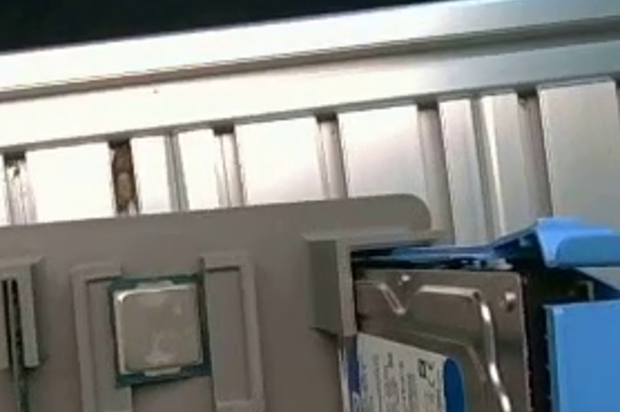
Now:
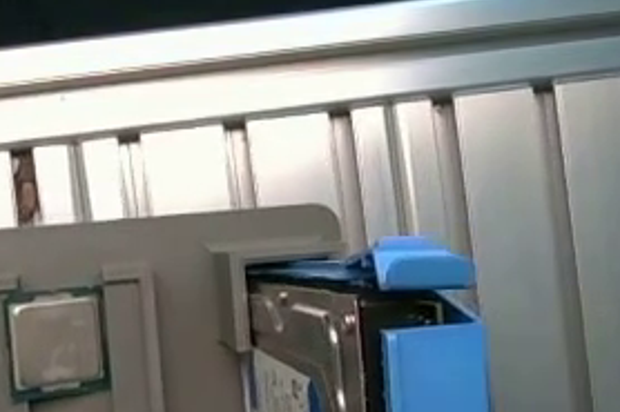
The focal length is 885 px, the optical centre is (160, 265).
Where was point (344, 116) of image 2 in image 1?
[431, 109]
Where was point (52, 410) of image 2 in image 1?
[154, 395]
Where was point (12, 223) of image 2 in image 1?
[112, 212]
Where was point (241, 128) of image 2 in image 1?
[333, 120]
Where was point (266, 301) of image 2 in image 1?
[379, 285]
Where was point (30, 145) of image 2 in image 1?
[128, 136]
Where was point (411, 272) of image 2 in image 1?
[581, 249]
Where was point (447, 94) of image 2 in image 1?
[532, 87]
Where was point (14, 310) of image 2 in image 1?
[118, 297]
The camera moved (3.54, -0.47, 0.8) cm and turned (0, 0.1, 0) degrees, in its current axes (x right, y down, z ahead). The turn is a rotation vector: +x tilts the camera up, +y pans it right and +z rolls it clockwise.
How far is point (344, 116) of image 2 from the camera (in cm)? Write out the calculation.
Match in image 1: (431, 109)
Lens distortion: small
With the camera's turn undone = (431, 109) rotated by (0, -0.1, 0) degrees = (429, 109)
Parallax in x = 429 - 344 = 85 px
Pixels from centre = 429 - 160 = 269 px
Depth = (focal length × move right - pixels from centre × move ahead) / parallax = (885 × 3.54 - 269 × 0.8) / 85 = (3132.9 - 215.2) / 85 = 2917.7 / 85 = 34.3 cm
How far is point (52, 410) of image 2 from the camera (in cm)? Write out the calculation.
Match in image 1: (154, 395)
Lens distortion: small
With the camera's turn undone = (154, 395) rotated by (0, -0.1, 0) degrees = (152, 395)
Parallax in x = 152 - 52 = 100 px
Pixels from centre = 152 - 160 = -8 px
Depth = (focal length × move right - pixels from centre × move ahead) / parallax = (885 × 3.54 - (-8) × 0.8) / 100 = (3132.9 - (-6.4)) / 100 = 3139.3 / 100 = 31.4 cm
